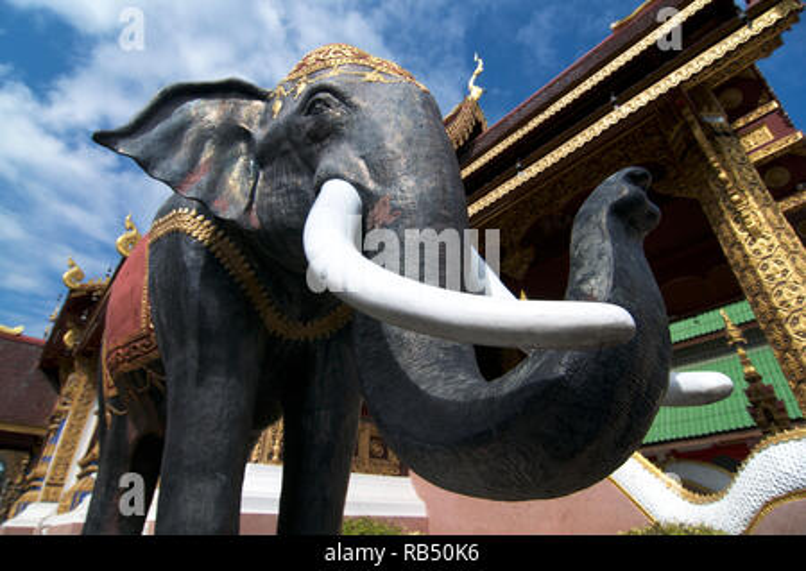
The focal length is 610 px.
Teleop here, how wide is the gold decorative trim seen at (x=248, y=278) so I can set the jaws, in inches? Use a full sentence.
The real width of the gold decorative trim seen at (x=248, y=278) is roughly 3.6 in.

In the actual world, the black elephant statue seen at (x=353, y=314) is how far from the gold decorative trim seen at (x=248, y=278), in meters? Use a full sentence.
The segment joining the black elephant statue seen at (x=353, y=314) and the gold decorative trim seen at (x=248, y=278) has a length of 0.541 m.

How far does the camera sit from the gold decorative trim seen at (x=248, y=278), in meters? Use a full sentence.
In this image, the depth of the gold decorative trim seen at (x=248, y=278) is roughly 2.316 m.

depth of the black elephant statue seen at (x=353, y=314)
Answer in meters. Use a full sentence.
Along the camera's viewing axis, the black elephant statue seen at (x=353, y=314) is 2.010 m out.

